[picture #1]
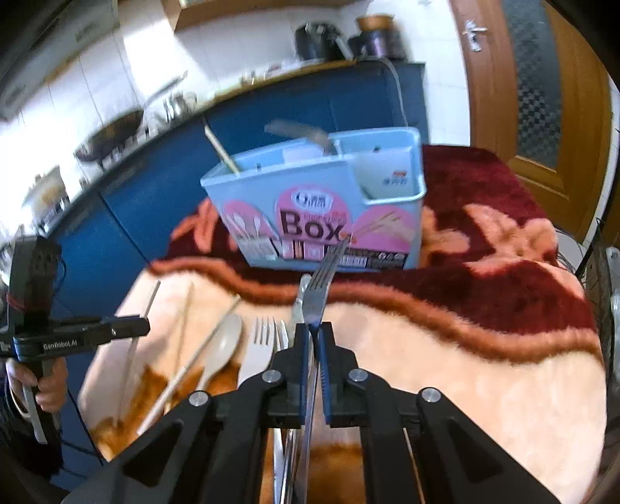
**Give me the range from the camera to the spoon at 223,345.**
Roughly 184 mm from the viewpoint.

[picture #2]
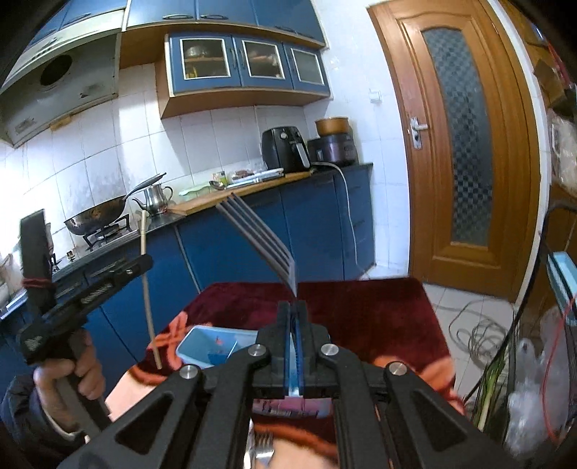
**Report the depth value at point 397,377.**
Approximately 61 mm.

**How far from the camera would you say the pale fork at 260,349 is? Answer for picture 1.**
Around 176 mm.

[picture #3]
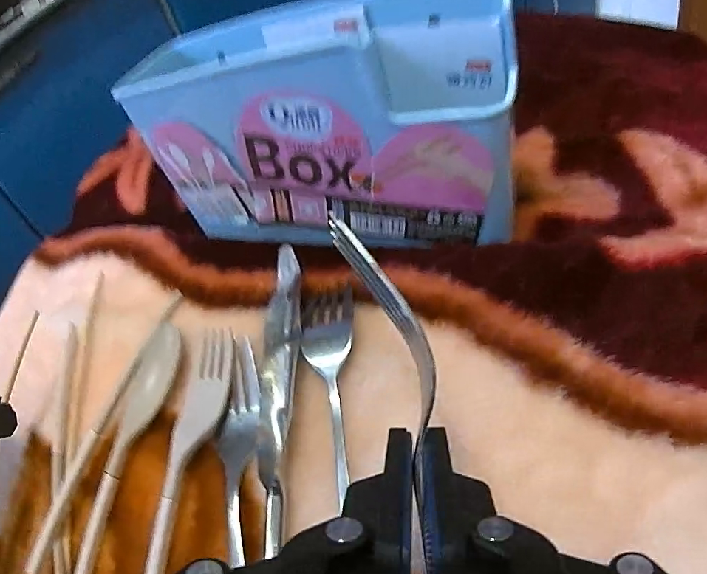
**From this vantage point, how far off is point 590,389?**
It's about 146 mm away.

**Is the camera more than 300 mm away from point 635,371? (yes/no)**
No

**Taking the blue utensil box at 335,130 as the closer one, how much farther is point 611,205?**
Roughly 36 mm.

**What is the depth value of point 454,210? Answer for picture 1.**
Approximately 228 mm.

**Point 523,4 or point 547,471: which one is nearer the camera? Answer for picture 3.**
It's point 547,471.

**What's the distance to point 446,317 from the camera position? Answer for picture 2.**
It's roughly 969 mm from the lens.

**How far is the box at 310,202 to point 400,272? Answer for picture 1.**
Around 97 mm.

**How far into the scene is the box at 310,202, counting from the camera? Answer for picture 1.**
It's about 172 mm away.

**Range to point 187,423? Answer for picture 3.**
Somewhere near 181 mm.

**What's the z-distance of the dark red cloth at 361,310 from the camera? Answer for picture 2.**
Depth: 402 mm.

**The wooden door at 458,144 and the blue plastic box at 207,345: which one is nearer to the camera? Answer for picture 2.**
It's the blue plastic box.

